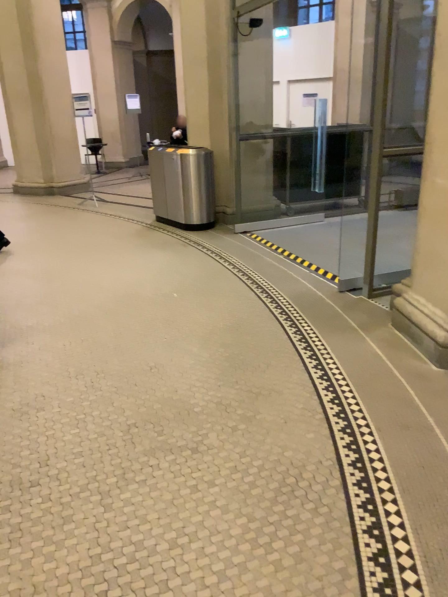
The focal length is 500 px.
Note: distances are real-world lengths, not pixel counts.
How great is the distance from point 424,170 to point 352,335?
1.16 meters

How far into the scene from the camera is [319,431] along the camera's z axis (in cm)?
241

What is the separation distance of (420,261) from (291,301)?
109 centimetres

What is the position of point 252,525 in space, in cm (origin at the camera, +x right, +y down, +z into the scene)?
(11, 89, 189)

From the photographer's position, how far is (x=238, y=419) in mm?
2545

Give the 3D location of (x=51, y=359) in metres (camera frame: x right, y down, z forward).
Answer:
(-1.11, 0.44, 3.21)

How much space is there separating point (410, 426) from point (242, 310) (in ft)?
5.65

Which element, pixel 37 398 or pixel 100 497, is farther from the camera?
pixel 37 398

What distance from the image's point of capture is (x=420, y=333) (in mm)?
3135

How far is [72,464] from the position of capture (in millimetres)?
2258

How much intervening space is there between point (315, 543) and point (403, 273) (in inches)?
120

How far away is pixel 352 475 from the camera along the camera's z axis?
211 cm

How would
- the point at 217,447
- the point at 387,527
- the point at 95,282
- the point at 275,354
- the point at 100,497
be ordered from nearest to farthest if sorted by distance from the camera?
1. the point at 387,527
2. the point at 100,497
3. the point at 217,447
4. the point at 275,354
5. the point at 95,282

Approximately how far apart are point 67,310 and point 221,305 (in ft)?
4.06

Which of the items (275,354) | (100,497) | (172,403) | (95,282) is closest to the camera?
(100,497)

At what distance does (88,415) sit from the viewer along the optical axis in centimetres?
262

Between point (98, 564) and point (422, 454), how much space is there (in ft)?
4.73

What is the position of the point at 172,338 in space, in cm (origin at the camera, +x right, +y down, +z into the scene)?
(-35, 32, 345)

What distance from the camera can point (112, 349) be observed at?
3311 millimetres

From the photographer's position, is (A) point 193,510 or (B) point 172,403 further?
(B) point 172,403

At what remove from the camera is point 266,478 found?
6.99ft

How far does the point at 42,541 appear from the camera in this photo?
73.3 inches
